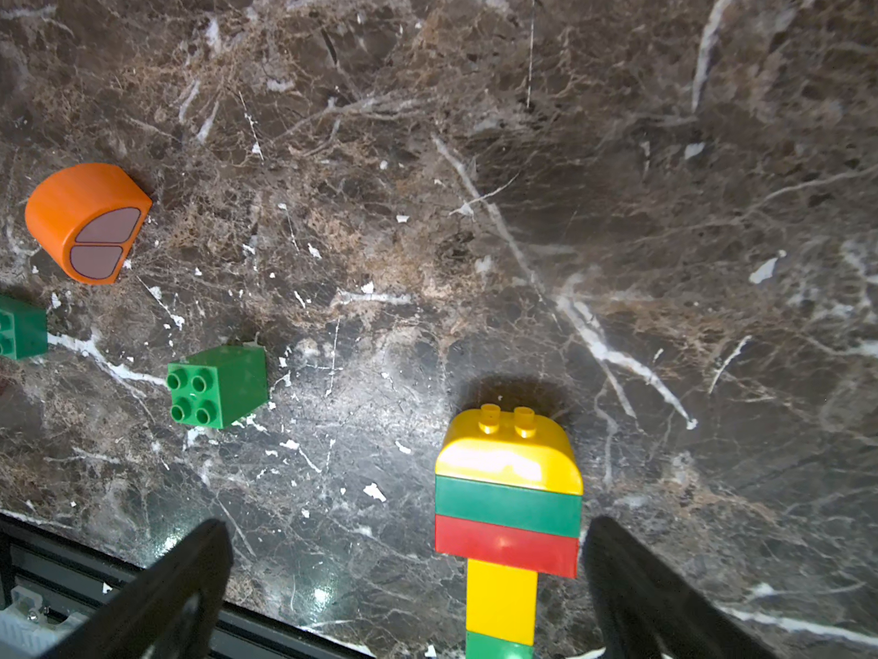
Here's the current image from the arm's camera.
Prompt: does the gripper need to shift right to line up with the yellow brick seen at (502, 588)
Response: Yep.

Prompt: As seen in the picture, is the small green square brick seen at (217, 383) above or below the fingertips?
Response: Above.

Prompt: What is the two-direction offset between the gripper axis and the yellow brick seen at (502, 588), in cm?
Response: Right 4.4 cm, down 9.2 cm.

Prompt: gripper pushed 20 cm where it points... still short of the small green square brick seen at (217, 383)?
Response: Nope.

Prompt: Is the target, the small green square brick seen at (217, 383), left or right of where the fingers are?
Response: Left.

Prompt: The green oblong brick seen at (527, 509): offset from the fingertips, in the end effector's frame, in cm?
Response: Right 5.2 cm, down 5.2 cm, forward 5.0 cm.

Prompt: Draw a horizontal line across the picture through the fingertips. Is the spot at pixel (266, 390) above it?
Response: Yep.

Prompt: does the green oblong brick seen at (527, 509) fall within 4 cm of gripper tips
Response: Nope.

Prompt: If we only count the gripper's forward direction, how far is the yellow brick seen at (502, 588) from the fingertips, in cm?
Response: 4.2 cm.

